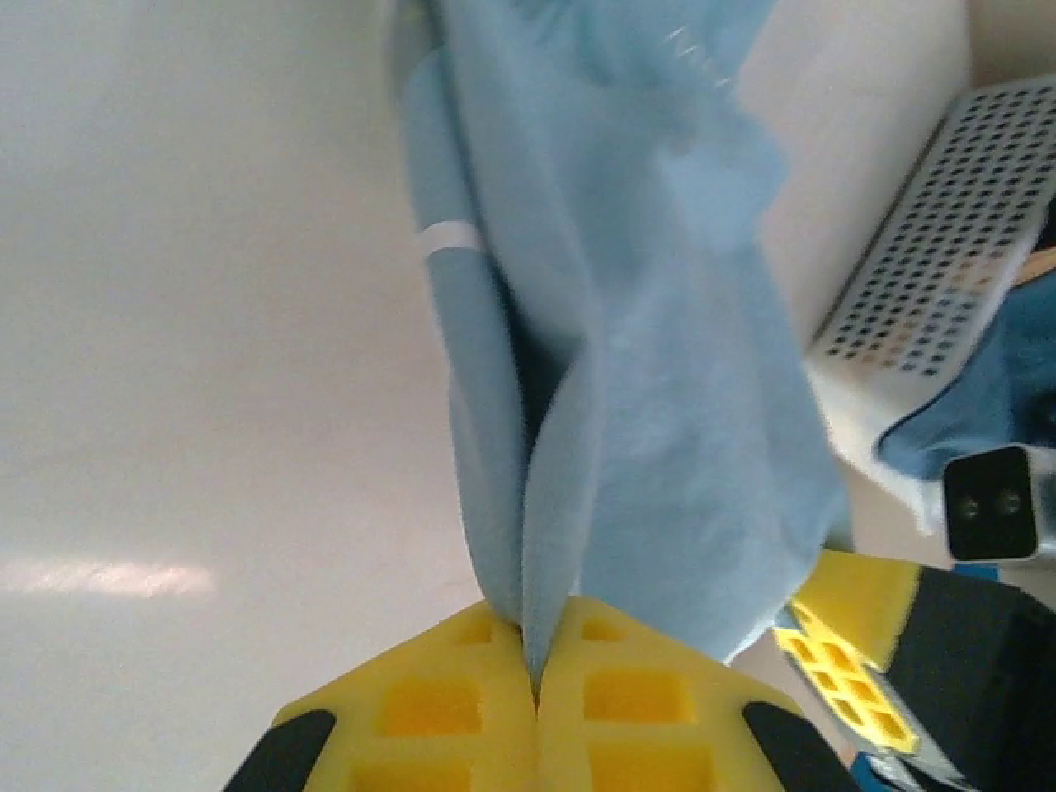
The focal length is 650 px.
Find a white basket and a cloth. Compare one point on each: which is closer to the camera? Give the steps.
White basket: pixel (914, 312), depth ≈ 44.5 cm
Cloth: pixel (644, 461), depth ≈ 18.1 cm
Compare the depths: 18.1 < 44.5
Closer: cloth
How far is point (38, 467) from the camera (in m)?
0.16
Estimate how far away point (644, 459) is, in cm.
18.1
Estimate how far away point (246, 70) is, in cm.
16.4
